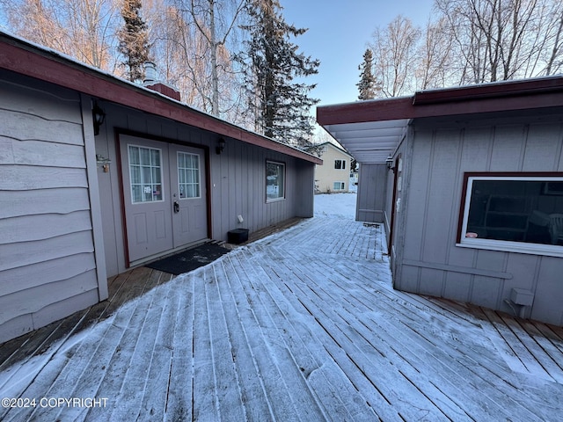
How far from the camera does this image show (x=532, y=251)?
2.35 meters

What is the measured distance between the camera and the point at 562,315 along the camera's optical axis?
7.58 ft

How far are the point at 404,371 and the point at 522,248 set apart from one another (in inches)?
76.9

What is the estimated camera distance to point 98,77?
80.6 inches

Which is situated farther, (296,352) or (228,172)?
(228,172)

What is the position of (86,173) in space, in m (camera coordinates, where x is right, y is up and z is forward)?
(-1.92, 0.37, 2.28)

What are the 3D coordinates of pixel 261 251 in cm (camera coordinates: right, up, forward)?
(-38, -78, 439)

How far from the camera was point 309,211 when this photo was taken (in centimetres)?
852

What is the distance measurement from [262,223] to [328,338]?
4.71 m

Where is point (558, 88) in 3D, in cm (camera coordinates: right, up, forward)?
(224, 99, 187)

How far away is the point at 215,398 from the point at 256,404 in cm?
25

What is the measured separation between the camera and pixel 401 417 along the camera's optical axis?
1.31 meters

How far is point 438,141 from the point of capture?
8.50 ft

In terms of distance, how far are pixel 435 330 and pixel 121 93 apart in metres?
3.74

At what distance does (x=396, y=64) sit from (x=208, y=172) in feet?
44.4

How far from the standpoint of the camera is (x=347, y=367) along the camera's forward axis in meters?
1.66

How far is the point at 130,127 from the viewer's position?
315 centimetres

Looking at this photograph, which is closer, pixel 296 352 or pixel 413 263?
pixel 296 352

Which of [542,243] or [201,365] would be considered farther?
[542,243]

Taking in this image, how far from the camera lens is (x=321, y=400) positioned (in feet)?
4.63

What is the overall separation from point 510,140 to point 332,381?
2.83 m

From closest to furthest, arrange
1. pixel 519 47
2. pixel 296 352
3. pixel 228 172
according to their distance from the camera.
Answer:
pixel 296 352 → pixel 228 172 → pixel 519 47

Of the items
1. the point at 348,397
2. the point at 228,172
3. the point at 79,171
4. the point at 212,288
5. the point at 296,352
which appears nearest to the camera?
the point at 348,397
